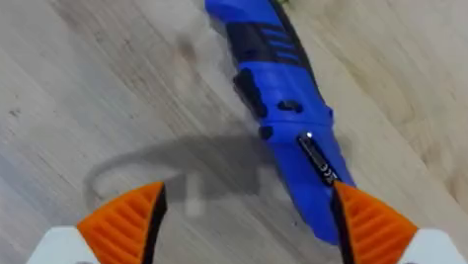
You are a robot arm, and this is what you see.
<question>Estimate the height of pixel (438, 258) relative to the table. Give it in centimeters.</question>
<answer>Approx. 19.4 centimetres</answer>
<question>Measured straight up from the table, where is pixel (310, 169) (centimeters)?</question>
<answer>Approx. 4.6 centimetres</answer>
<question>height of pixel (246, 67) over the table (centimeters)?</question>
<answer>Approx. 4.3 centimetres</answer>
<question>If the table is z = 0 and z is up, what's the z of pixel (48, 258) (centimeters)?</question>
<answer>Approx. 18.2 centimetres</answer>
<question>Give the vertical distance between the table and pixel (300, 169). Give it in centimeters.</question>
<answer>Approx. 4.3 centimetres</answer>
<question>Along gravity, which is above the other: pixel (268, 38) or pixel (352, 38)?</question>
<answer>Pixel (268, 38)</answer>
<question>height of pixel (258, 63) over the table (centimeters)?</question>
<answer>Approx. 4.8 centimetres</answer>
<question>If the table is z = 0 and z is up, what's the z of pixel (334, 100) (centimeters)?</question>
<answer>Approx. 0.0 centimetres</answer>
